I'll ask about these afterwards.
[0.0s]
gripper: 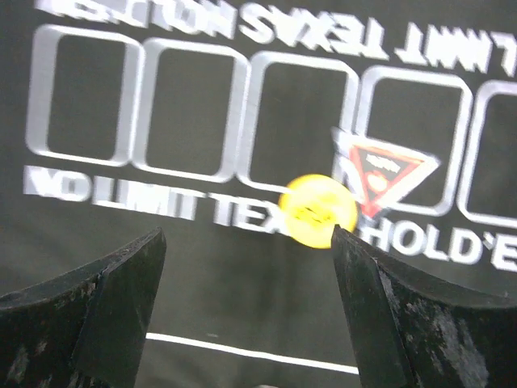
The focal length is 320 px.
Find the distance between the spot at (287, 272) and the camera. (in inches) 9.2
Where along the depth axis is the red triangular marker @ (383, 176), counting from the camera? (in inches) 8.9
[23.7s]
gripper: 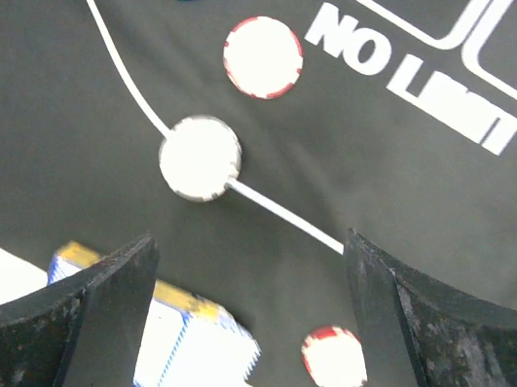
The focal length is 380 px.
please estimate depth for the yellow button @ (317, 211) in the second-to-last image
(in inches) 8.9
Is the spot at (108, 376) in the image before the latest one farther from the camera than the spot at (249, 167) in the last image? Nope.
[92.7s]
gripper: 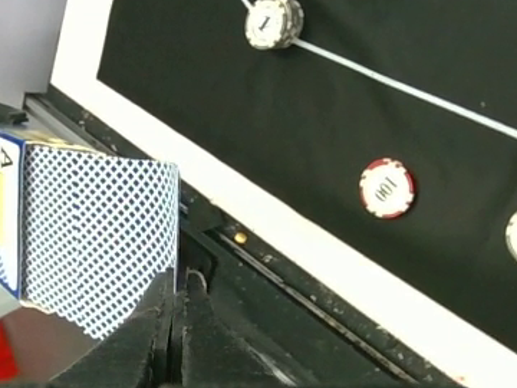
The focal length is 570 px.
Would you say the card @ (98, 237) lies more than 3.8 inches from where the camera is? Yep.
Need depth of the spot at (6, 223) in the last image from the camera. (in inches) 8.6
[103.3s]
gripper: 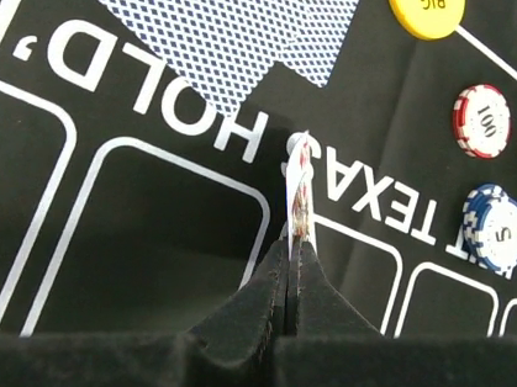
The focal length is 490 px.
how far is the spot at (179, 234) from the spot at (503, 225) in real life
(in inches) 6.7
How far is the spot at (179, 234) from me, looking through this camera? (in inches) 7.4
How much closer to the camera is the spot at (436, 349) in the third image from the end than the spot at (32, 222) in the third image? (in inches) 5.5
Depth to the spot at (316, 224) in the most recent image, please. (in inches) 8.4
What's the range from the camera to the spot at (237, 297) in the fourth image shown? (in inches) 4.0
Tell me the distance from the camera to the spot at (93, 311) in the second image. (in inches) 3.7
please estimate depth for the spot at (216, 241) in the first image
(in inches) 9.3
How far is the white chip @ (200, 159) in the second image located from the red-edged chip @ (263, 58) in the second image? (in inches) 2.5
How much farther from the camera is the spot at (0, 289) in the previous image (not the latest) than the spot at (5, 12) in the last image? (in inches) 11.6
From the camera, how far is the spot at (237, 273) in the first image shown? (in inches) 9.3
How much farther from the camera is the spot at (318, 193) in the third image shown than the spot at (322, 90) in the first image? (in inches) 9.1
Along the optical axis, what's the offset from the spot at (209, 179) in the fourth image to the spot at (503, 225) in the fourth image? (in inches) 2.1
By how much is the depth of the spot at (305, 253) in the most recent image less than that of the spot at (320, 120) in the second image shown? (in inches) 3.3
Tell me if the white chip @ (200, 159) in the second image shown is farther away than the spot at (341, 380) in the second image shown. Nope.
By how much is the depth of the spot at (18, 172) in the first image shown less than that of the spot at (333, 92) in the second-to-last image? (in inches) 7.8
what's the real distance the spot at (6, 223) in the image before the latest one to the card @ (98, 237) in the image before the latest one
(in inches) 2.1
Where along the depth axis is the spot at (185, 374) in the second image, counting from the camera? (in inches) 9.6
